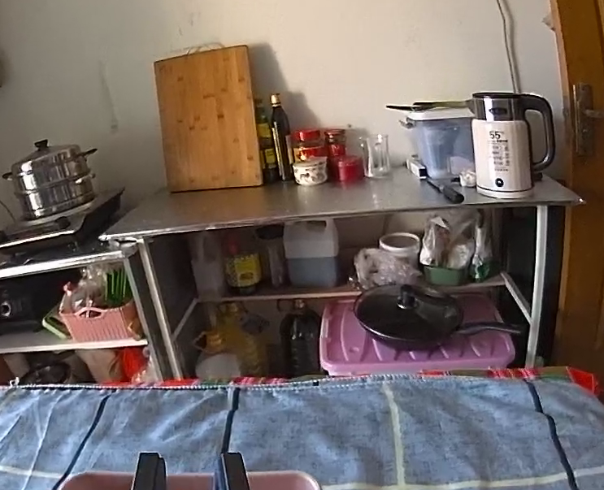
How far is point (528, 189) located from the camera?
3.686 ft

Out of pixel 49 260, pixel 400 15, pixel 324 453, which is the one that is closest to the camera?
pixel 324 453

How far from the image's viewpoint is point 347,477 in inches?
15.98

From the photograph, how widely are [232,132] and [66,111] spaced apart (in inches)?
23.68

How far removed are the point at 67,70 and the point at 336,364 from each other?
128.8 centimetres

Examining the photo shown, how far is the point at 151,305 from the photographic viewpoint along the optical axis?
1.277m

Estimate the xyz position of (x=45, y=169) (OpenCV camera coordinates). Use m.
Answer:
(-0.716, -0.243, 1.295)

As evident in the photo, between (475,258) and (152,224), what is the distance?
94.3 cm

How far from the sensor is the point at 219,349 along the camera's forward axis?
1491 millimetres

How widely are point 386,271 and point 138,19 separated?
1.107 meters

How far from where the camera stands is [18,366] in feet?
4.991

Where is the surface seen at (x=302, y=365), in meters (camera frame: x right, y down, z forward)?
(0.004, 0.396, 1.637)

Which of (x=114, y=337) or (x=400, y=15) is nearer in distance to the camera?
(x=114, y=337)

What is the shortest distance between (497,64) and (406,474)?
55.03 inches

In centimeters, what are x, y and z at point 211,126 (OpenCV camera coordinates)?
(-26.2, -37.0, 150.2)

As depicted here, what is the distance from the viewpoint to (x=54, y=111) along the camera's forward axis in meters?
1.561

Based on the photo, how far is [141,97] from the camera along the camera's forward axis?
154.6 centimetres

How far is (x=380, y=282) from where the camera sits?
1486 mm

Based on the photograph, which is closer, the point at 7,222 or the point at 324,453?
the point at 324,453

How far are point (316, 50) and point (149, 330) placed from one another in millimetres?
974

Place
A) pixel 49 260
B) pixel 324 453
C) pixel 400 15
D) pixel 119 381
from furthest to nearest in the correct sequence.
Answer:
pixel 119 381
pixel 400 15
pixel 49 260
pixel 324 453

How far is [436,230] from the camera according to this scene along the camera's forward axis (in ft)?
4.720

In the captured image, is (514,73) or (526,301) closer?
(526,301)
